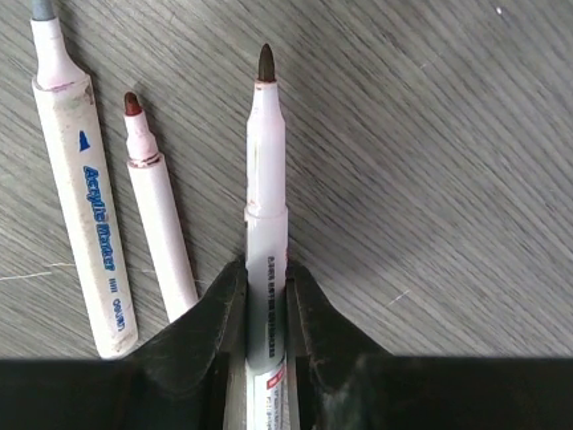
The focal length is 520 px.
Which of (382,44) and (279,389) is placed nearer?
(382,44)

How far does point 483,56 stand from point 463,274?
0.205ft

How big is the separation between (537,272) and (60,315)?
0.473 feet

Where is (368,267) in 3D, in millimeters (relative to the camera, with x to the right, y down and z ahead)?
(23, 15, 147)

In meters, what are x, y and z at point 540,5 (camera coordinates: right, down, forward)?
(0.051, -0.042, 0.105)

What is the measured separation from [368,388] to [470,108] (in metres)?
0.096

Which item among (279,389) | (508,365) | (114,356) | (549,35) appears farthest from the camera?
(114,356)

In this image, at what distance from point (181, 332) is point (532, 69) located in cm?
9.1

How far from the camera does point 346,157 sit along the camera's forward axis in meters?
0.127

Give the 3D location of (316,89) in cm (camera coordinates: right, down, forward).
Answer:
(0.7, -2.8, 11.7)

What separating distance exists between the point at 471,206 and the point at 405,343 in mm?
54

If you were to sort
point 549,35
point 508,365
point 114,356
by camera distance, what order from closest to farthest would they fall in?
1. point 508,365
2. point 549,35
3. point 114,356

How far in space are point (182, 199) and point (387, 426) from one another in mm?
109

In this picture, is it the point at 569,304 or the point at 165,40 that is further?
the point at 569,304

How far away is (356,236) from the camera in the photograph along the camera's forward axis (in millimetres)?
141

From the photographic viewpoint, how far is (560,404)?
0.033 meters

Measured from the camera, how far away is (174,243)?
0.137 m

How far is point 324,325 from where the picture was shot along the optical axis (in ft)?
0.316

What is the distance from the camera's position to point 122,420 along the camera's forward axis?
3.7 cm

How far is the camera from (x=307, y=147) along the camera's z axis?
0.126 meters

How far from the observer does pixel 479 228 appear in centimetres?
13.8

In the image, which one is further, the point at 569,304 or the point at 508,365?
the point at 569,304

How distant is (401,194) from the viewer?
13.3cm
